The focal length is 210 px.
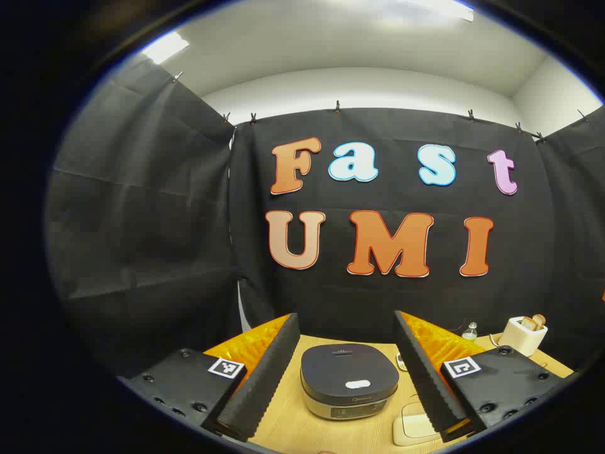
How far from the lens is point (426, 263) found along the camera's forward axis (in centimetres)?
73.7

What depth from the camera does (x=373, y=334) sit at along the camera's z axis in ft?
2.64

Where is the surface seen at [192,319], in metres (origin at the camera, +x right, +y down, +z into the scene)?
(-0.544, 0.472, 0.749)

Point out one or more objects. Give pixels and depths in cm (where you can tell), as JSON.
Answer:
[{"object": "wooden table", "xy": [292, 429]}, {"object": "dark rice cooker", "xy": [348, 378], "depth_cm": 31.0}]

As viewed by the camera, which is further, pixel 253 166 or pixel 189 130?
pixel 253 166

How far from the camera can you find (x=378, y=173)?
0.85 meters

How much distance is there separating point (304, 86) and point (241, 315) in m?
1.74

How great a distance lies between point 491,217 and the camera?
0.62m

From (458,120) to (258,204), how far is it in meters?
1.26

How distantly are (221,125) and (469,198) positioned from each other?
145.2 cm

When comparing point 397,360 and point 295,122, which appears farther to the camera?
point 295,122

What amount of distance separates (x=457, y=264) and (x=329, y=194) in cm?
70.8

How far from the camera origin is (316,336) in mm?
930

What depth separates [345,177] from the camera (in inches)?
35.98

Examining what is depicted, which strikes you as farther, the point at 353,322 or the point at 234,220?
the point at 234,220

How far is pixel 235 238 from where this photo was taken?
113.6 cm

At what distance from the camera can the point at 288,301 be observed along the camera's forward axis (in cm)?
100.7

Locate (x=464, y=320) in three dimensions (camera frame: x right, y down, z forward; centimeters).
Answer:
(74.0, 52.1, 62.4)
